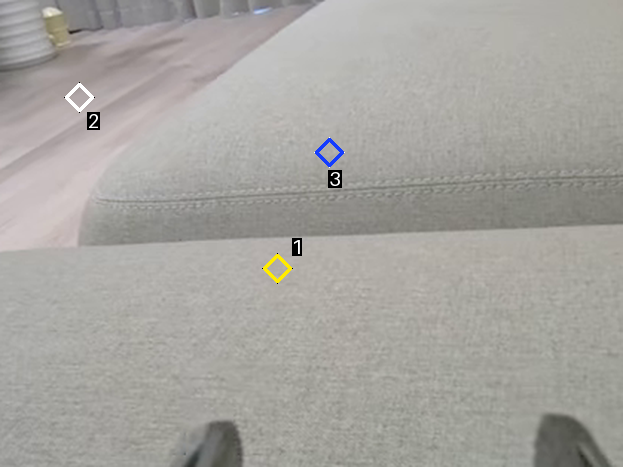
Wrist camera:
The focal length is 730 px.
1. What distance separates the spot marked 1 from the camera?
Roughly 30.4 cm.
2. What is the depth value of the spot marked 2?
266.1 cm, roughly.
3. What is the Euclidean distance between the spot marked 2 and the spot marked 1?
About 251.6 cm, straight-line.
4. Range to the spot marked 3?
Somewhere near 52.8 cm.
